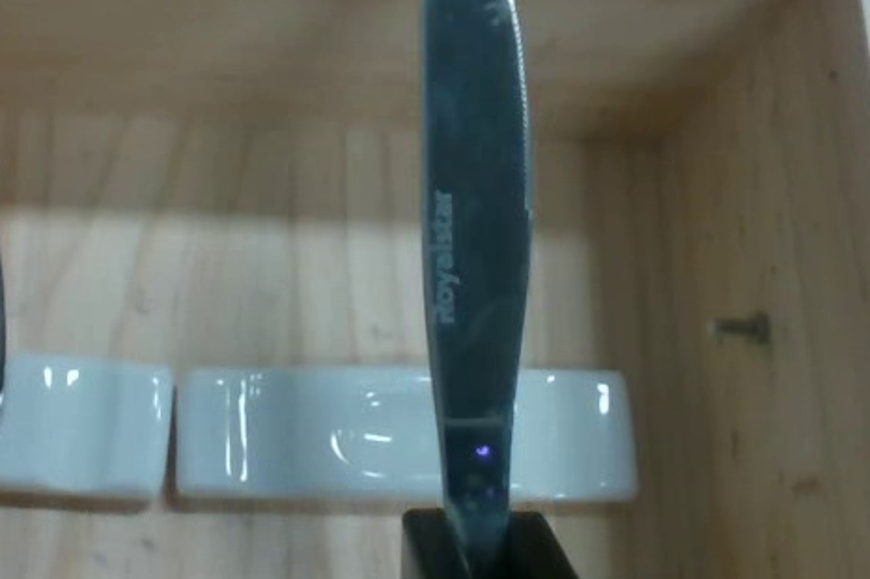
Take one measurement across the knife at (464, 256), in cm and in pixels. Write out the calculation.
Actual span ≈ 1.5 cm
Edges: (424, 256), (529, 256)
Span in the image = 529 - 424 = 105 px
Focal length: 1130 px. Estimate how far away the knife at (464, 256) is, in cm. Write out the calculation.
Distance from the camera = focal length × actual span / span in the image = 1130 × 1.5 / 105 = 16.1 cm
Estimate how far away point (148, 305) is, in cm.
29.1
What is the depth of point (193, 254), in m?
0.296
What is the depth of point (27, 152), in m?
0.299
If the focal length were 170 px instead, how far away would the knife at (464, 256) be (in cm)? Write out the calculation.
Distance from the camera = focal length × actual span / span in the image = 170 × 1.5 / 105 = 2.4 cm
